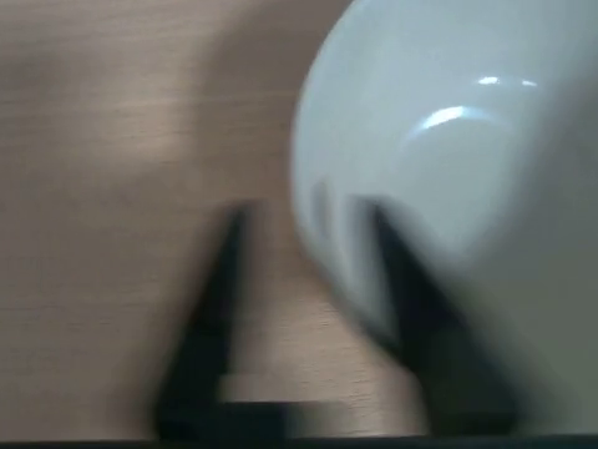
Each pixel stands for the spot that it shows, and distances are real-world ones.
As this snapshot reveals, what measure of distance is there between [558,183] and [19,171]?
0.231 metres

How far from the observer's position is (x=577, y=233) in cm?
16.3

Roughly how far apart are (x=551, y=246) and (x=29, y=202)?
222 millimetres

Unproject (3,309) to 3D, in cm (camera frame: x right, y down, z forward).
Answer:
(-12.4, 3.6, 16.2)

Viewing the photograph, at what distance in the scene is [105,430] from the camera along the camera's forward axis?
15.1cm

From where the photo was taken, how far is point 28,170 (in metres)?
0.180

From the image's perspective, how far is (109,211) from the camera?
176 mm

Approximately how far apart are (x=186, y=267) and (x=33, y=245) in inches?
2.70

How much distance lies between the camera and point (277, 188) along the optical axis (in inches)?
7.14

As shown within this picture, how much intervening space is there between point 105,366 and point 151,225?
6.0 cm

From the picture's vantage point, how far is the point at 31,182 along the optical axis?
0.584ft

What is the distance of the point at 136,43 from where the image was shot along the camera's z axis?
199mm

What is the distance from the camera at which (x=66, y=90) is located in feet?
0.626

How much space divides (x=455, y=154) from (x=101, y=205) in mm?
151

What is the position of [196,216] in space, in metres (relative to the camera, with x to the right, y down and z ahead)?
(-0.045, -0.004, 0.177)

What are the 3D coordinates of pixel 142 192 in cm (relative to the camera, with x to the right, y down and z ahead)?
(-7.0, -1.4, 17.9)

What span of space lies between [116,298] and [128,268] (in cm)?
1.3

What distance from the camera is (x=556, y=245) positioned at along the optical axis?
0.166 m
